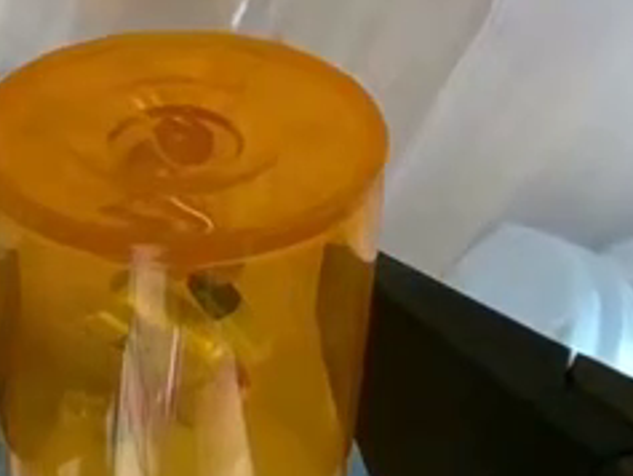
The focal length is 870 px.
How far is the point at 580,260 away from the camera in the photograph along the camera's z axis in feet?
0.603

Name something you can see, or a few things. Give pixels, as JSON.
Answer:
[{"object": "orange see-through vial", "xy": [172, 338]}]

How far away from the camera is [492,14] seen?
16.8cm

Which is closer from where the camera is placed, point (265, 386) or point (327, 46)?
point (265, 386)

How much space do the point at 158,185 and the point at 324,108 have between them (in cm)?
2.4

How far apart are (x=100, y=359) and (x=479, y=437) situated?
0.034 m

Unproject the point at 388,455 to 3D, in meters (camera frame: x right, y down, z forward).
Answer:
(0.007, 0.022, 0.096)

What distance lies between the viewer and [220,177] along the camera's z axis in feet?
0.286

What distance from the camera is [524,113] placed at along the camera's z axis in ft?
0.597

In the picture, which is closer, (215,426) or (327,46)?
(215,426)

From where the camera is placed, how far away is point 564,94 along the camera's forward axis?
0.181 metres

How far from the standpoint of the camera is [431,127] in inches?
7.10

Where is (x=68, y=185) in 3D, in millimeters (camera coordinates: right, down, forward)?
(-24, -5, 83)

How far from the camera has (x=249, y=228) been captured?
3.25 inches

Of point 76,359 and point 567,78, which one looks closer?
point 76,359

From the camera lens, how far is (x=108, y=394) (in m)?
0.083

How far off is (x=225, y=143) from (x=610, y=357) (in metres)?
0.104

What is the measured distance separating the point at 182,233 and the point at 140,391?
0.052 ft
